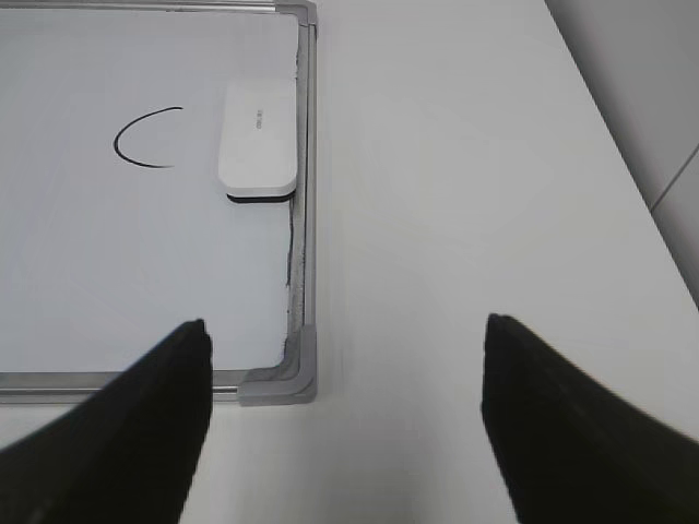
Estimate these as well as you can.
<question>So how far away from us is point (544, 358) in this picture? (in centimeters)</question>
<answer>9.8 cm</answer>
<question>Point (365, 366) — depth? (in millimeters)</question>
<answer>350 mm</answer>
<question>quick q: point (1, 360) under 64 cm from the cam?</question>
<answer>yes</answer>
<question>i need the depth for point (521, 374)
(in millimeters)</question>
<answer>100 mm</answer>
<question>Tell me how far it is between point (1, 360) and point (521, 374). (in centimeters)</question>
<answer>34.6 cm</answer>
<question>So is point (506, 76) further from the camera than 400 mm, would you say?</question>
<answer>yes</answer>
